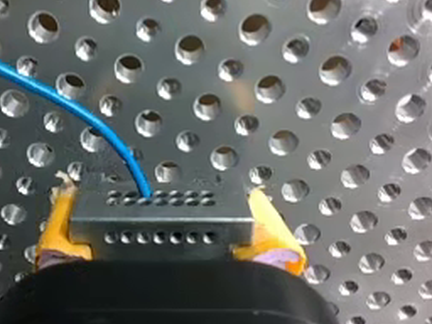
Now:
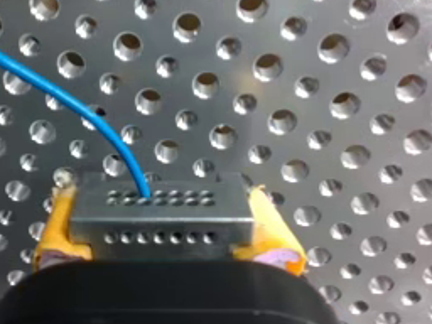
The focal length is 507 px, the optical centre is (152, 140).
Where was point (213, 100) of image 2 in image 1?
[215, 121]
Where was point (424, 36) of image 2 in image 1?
[424, 58]
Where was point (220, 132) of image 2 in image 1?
[221, 152]
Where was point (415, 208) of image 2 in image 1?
[413, 225]
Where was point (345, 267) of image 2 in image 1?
[343, 284]
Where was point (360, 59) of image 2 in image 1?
[361, 81]
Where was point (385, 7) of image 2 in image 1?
[386, 30]
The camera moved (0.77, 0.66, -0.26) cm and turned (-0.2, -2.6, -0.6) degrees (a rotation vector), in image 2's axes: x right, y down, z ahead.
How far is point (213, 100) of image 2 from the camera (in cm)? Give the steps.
In image 1: (215, 121)
Lens distortion: small
Corrected for the turn = (215, 121) rotated by (0.2, 2.6, 0.6) degrees = (239, 120)
Disparity in x = 239 - 213 = 26 px
Pixels from centre = 239 - 152 = 87 px
Depth = (focal length × move right - pixels from centre × move ahead) / disparity = (507 × 0.77 - 87 × (-0.26)) / 26 = (390.39 - (-22.62)) / 26 = 413.01 / 26 = 15.9 cm
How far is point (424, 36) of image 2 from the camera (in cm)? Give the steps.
In image 1: (424, 58)
Lens distortion: small
Corrected for the turn = (424, 58) rotated by (0.2, 2.6, 0.6) degrees = (455, 57)
Disparity in x = 455 - 424 = 31 px
Pixels from centre = 455 - 152 = 303 px
Depth = (focal length × move right - pixels from centre × move ahead) / disparity = (507 × 0.77 - 303 × (-0.26)) / 31 = (390.39 - (-78.78)) / 31 = 469.17 / 31 = 15.1 cm
